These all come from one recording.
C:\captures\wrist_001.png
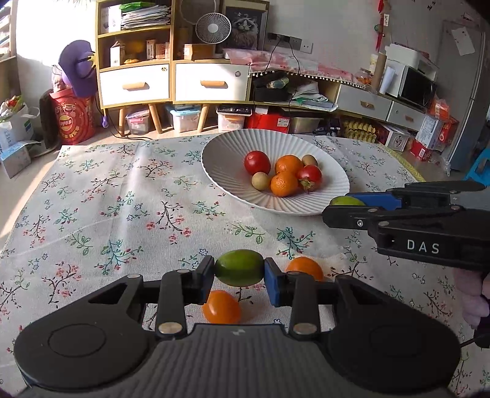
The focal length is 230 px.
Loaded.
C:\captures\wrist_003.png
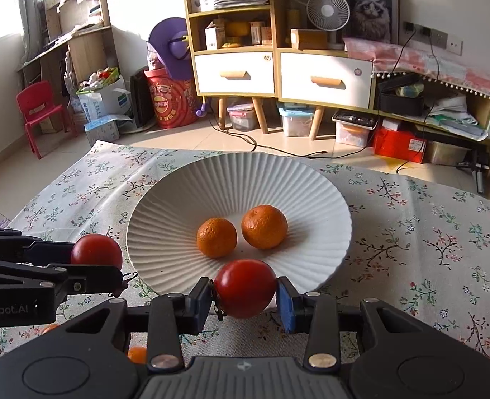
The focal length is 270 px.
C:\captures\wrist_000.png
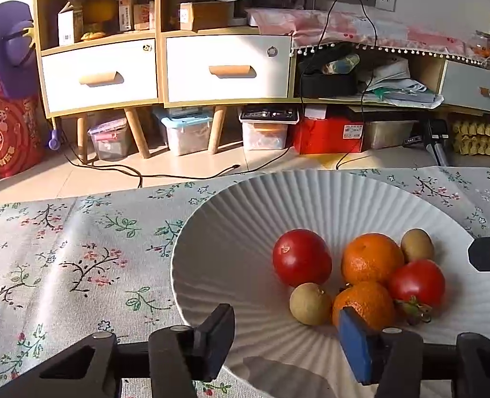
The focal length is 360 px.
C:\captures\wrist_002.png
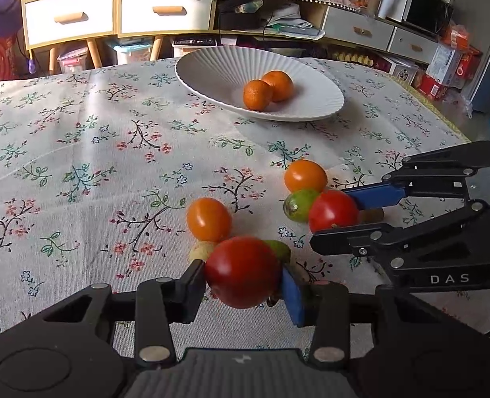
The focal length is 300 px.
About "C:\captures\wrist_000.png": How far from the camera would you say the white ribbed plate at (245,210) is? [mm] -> 257 millimeters
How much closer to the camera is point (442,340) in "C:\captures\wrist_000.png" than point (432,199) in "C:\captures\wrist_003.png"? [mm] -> 120 millimeters
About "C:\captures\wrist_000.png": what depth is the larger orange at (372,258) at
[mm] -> 208 millimeters
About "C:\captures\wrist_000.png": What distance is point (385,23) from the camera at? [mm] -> 1010 millimeters
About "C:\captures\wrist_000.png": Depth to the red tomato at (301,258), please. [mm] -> 212 millimeters
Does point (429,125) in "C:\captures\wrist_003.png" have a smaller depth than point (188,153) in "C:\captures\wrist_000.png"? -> yes
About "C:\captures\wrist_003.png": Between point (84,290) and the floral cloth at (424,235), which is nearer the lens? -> point (84,290)
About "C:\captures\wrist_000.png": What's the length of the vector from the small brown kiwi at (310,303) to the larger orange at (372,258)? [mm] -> 50 millimeters
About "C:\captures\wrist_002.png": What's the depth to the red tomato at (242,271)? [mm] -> 138 millimeters
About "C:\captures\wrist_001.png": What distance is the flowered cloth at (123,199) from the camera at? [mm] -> 278 millimeters
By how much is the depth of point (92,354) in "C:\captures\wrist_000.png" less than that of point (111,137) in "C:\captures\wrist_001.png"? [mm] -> 985 millimeters
